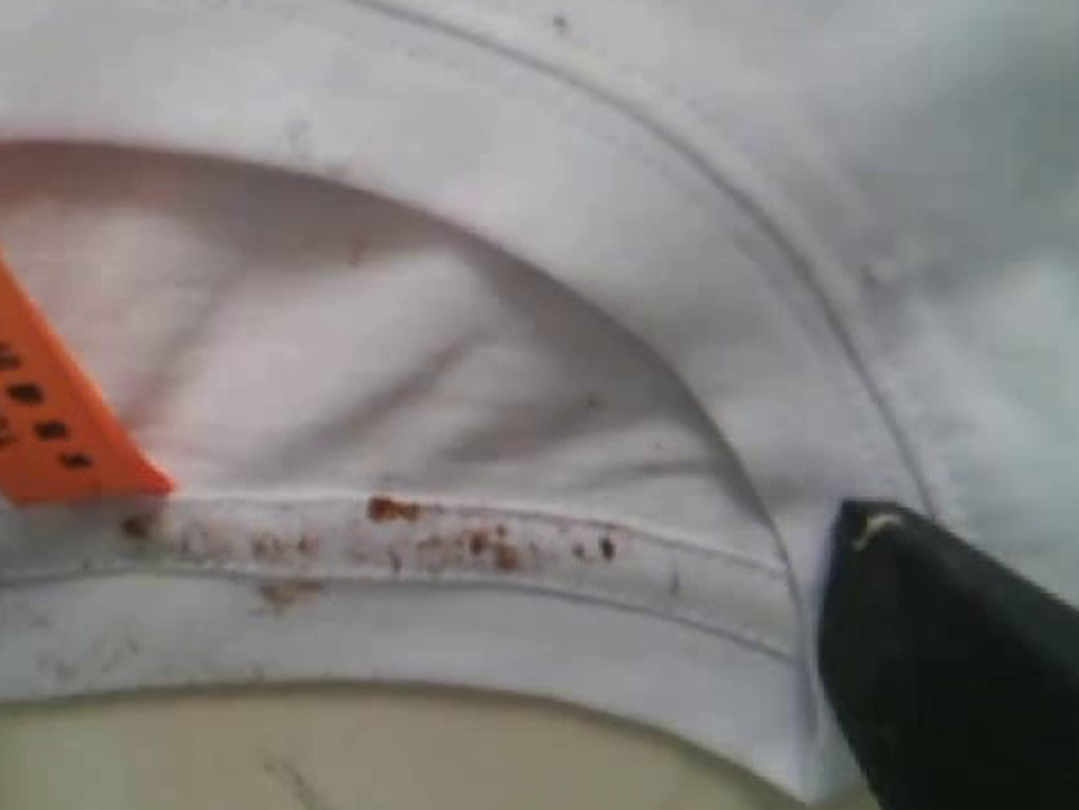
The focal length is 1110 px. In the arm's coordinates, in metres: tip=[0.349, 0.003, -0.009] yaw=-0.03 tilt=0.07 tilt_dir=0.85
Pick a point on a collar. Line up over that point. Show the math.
Collar: at (414, 571)
Where the gripper would land: (400, 561)
Gap right in the image ≈ 0.001 m
Gap up in the image ≈ -0.002 m
Image right, in the arm's axes = (cos(yaw), sin(yaw)) = (cos(-0.03), sin(-0.03)) = (1.000, -0.030)
Image up, in the arm's axes = (-sin(yaw), cos(yaw)) = (0.030, 1.000)
Move = gap right × image right + gap up × image up = 0.001 × (1.000, -0.030) + (-0.002) × (0.030, 1.000) = (0.001, -0.002) m
Goal = tip + move = (0.349, 0.003) + (0.001, -0.002) = (0.350, 0.001) m
Distance to move = √(0.001² + (-0.002)²) = 0.002 m
Already lined up (within 0.02 m)? 0.002 < 0.02, so yes
